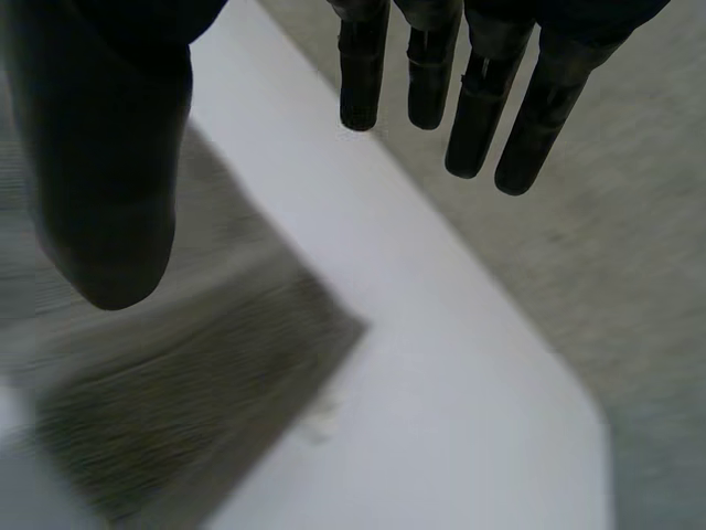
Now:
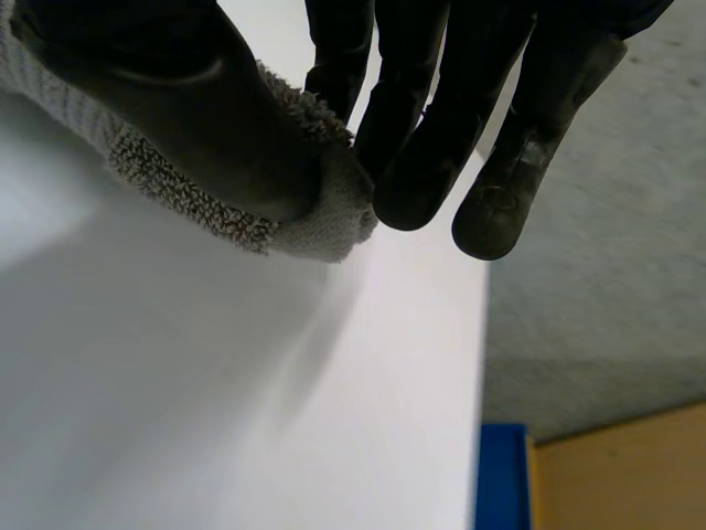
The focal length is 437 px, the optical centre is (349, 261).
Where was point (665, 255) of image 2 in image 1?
out of view
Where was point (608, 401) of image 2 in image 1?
out of view
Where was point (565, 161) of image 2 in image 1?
[685, 417]
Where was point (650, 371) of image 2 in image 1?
out of view
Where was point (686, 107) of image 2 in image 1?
out of view
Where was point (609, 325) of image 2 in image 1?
out of view
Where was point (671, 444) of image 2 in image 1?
out of view
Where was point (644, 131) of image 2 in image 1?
out of view
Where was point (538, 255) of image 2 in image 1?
[659, 509]
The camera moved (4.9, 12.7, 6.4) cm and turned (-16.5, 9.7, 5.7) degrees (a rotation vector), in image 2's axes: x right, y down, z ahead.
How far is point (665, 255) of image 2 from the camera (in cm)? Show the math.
Match in image 1: out of view, so can't triangulate
Depth ≈ 62.9 cm
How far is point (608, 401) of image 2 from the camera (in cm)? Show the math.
Match in image 1: out of view, so can't triangulate
Depth ≈ 81.0 cm
